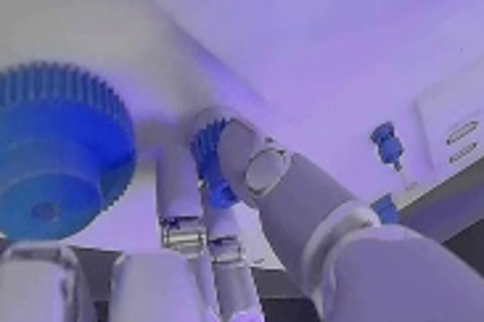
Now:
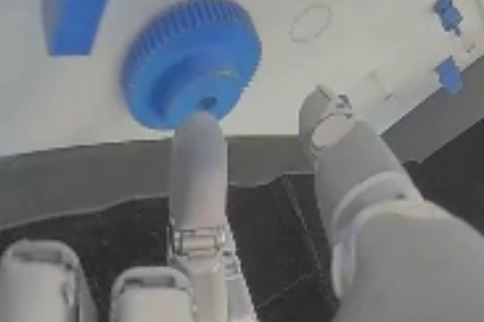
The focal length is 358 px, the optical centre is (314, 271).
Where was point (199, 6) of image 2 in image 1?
[43, 76]
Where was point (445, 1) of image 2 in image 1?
[386, 129]
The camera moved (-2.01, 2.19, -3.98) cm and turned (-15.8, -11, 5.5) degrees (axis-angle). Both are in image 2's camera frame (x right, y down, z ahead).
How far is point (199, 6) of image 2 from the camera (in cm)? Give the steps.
In image 1: (43, 76)
Lens distortion: too large to triangulate
Estimated depth: about 11.1 cm
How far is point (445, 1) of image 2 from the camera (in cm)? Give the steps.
In image 1: (386, 129)
Lens distortion: too large to triangulate
Estimated depth: about 19.3 cm
